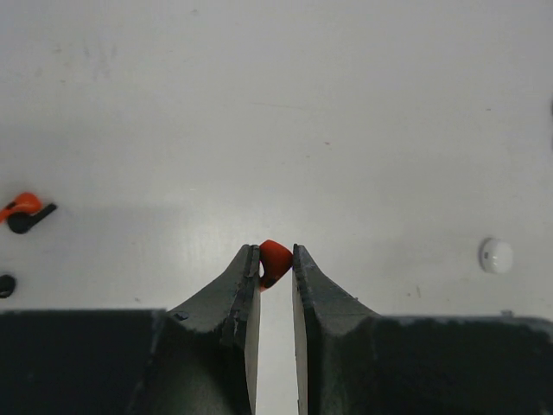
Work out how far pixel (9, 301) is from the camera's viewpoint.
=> 9.6 inches
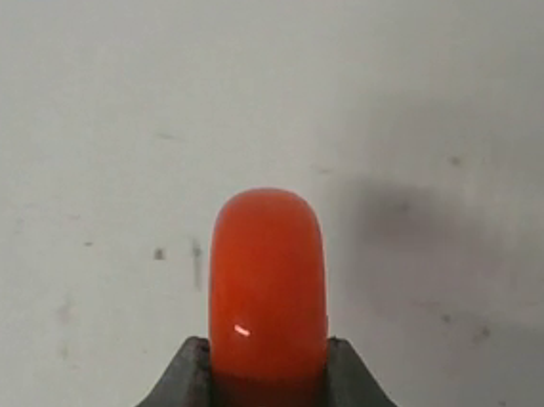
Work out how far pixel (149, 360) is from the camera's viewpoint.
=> 9.1 inches
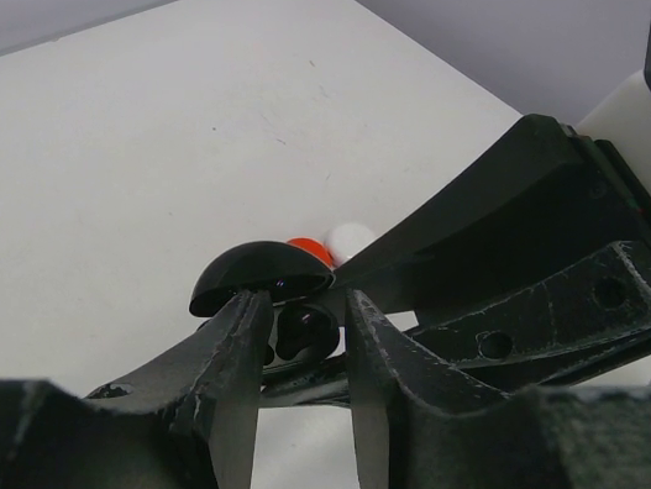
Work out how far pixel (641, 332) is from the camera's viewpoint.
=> 4.8 inches
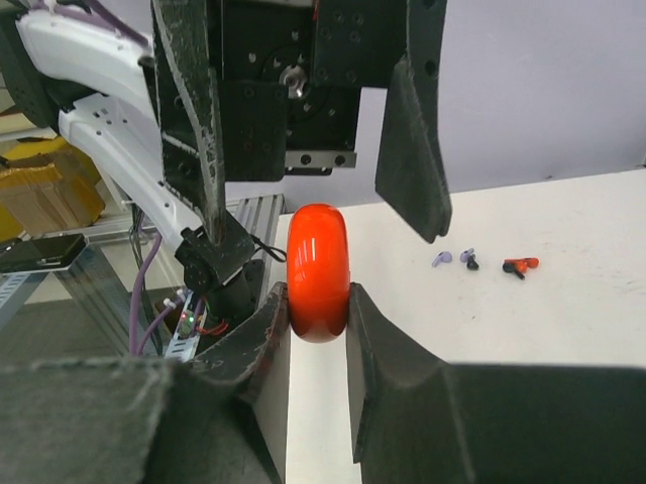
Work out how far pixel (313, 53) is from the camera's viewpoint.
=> 7.5 inches
